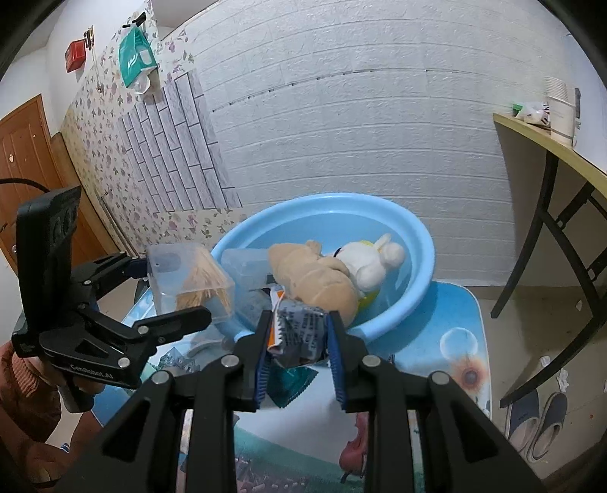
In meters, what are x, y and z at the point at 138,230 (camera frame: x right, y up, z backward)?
(-1.119, 0.175, -1.310)

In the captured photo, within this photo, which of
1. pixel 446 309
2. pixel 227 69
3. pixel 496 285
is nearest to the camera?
pixel 446 309

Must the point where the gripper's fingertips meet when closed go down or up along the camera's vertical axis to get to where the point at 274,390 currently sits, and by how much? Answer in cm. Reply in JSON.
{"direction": "down", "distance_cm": 10.4}

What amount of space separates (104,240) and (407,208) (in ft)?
7.450

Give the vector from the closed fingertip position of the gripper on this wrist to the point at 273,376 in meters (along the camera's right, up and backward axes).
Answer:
(-0.030, -0.092, -0.095)

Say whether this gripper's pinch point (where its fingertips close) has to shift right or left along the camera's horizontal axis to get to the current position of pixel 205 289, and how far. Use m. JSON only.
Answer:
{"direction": "left", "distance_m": 0.068}

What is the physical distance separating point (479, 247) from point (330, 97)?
2.279ft

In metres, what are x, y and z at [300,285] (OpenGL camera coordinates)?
(-0.001, -0.019, -0.148)

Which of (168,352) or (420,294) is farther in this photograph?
(168,352)

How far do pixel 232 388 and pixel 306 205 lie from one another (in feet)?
0.996

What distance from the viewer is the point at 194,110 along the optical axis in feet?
2.151

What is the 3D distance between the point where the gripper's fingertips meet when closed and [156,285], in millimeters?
111

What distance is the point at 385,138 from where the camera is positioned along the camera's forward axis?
56.0 centimetres

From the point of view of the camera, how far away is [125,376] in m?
0.082

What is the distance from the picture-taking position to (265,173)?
762 millimetres

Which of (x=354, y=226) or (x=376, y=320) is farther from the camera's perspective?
(x=354, y=226)

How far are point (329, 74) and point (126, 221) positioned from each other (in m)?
1.571

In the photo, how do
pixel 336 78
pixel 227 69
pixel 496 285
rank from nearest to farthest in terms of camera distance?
1. pixel 336 78
2. pixel 227 69
3. pixel 496 285

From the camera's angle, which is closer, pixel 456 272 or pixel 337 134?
pixel 337 134

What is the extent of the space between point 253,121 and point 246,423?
0.755 meters

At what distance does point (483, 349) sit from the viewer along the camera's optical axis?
0.610ft

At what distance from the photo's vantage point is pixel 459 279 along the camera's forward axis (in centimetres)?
77.0

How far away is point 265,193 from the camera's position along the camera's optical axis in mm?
818

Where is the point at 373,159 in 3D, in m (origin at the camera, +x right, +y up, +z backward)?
(0.210, 0.281, -0.613)

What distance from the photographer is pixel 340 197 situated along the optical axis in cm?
32.9

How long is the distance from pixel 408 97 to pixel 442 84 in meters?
0.111

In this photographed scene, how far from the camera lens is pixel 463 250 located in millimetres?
687
